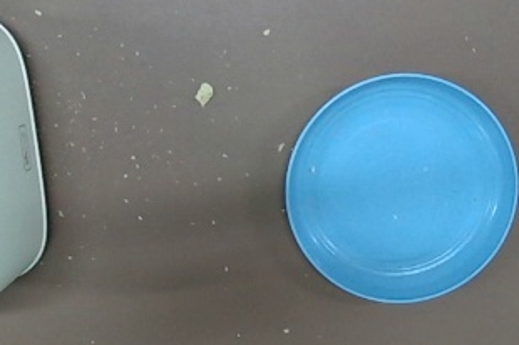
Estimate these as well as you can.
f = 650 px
After a pan to centre the blue plate at [402, 183] that goes twice as far as needed, on which side of centre does the blue plate at [402, 183] end up, left or right?
[A] left
[B] right
[A] left
If the blue plate at [402, 183] were slid sideways to the farther side edge of the photo, which edge would it reach, left or right?
[A] left
[B] right
[A] left
